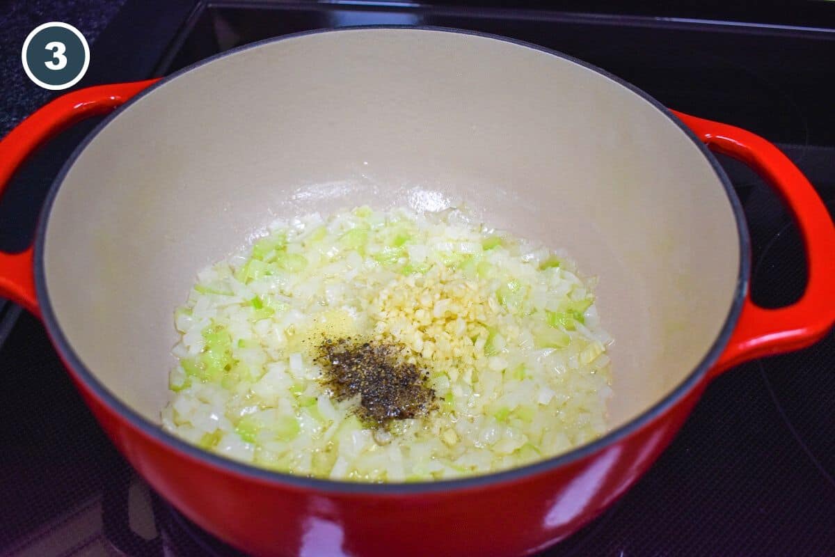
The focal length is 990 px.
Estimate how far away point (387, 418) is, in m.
0.331
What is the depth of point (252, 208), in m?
0.397
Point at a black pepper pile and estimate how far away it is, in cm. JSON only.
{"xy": [376, 380], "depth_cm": 34.1}
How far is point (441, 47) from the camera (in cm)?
36.4
